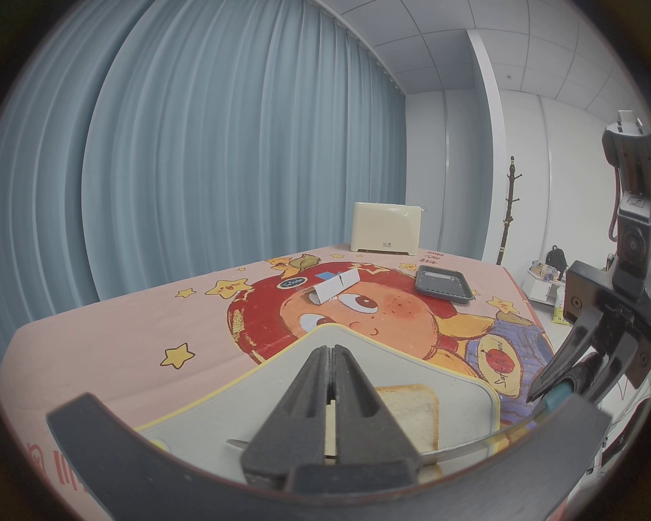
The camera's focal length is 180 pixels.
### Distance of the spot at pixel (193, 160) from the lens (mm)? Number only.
593

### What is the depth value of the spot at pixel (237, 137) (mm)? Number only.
704

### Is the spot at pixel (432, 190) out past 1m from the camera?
yes

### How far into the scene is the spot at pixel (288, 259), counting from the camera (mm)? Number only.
464

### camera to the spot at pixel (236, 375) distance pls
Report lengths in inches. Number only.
5.0

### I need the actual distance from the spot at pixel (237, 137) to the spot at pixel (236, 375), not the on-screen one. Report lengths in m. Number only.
0.969

